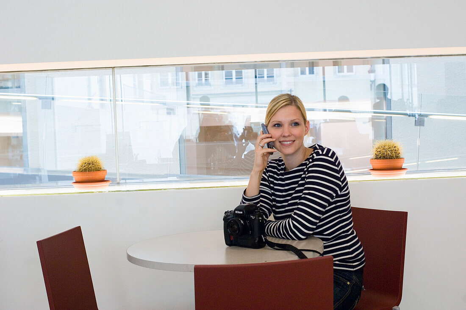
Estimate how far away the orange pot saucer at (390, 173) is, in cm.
309.2
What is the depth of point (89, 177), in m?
3.092
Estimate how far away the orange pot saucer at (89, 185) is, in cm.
308.6
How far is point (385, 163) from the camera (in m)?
3.084
